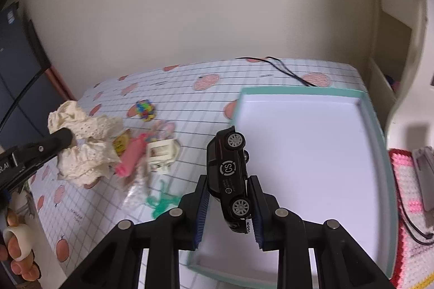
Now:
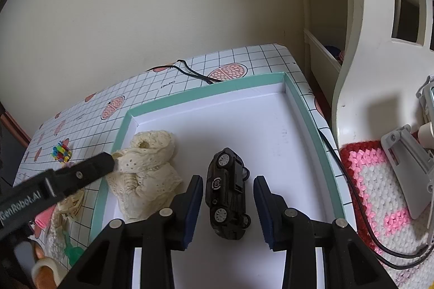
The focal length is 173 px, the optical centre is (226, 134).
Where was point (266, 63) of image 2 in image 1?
[344, 80]
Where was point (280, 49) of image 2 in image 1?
[352, 70]
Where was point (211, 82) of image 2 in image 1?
[305, 84]
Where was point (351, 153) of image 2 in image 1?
[393, 154]
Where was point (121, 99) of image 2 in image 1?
[215, 76]
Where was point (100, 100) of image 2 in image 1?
[186, 72]
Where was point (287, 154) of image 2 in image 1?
[360, 144]
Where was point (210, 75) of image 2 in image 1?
[303, 78]
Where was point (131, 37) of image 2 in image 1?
[225, 25]
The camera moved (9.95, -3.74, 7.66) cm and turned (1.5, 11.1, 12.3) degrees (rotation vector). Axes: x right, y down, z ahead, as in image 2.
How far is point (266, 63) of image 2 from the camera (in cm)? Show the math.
Same point in image 1: (344, 80)
Lens distortion: too large to triangulate
Estimated depth ≈ 27.7 cm
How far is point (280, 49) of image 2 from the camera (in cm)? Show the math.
Same point in image 1: (352, 70)
Lens distortion: too large to triangulate
Estimated depth ≈ 30.1 cm
